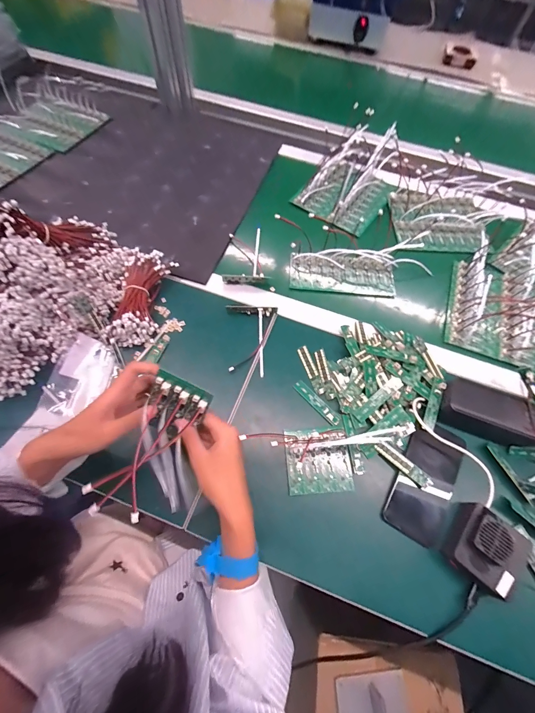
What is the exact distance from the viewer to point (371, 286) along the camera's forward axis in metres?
0.555

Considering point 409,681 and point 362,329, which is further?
point 409,681

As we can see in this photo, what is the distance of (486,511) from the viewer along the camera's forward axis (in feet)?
1.186

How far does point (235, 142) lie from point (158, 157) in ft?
0.608

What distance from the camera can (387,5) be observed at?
0.878m

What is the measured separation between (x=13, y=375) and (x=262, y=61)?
4.098 ft

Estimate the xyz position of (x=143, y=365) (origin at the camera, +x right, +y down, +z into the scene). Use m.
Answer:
(-0.136, 0.010, 0.325)

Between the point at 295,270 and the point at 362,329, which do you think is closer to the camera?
the point at 362,329

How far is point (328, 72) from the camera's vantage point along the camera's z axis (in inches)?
37.35

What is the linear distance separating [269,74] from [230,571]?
1338mm

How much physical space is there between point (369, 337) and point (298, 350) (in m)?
0.118

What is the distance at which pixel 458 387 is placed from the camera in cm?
43.5

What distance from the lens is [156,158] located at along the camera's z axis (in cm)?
68.3

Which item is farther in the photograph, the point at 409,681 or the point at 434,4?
the point at 434,4

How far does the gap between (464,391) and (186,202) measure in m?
0.625

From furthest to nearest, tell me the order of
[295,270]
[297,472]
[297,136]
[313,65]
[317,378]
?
[313,65] > [297,136] > [295,270] > [317,378] > [297,472]

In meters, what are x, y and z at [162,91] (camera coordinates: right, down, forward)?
(-0.289, -0.734, 0.815)

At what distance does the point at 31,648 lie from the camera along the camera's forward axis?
0.230 metres

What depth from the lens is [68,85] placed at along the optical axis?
2.299 feet

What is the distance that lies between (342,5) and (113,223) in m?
0.936

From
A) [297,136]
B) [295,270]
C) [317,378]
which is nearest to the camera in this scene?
[317,378]

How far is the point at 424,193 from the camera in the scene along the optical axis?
2.080 feet

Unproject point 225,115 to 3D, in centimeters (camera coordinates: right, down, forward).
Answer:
(-10.9, -63.1, 77.2)
